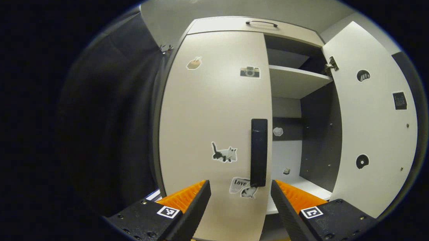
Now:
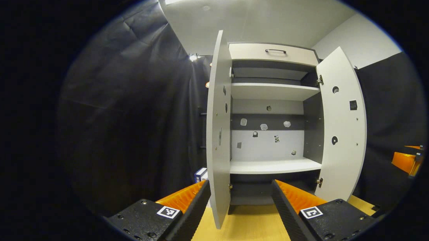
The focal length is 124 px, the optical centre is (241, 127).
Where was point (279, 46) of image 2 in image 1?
[267, 20]
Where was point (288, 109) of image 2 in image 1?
[279, 110]
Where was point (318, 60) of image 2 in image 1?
[324, 41]
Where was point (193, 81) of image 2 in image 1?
[160, 75]
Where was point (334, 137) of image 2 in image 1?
[362, 157]
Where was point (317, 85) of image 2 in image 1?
[326, 72]
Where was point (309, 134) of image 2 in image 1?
[310, 146]
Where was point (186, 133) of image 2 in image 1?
[147, 141]
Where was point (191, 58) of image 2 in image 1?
[163, 49]
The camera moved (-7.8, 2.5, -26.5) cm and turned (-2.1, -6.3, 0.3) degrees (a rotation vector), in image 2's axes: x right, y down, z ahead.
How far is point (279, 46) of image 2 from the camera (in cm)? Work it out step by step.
Same point in image 1: (267, 20)
Lens distortion: too large to triangulate
Depth by eye ≈ 53.2 cm
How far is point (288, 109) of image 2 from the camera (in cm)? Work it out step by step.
Same point in image 1: (279, 110)
Lens distortion: small
Without the rotation = (279, 110) rotated by (2.1, 6.3, -0.3) degrees = (295, 104)
Disparity in x = 295 − 288 = 7 px, too small to triangulate
Depth by eye ≈ 81.9 cm
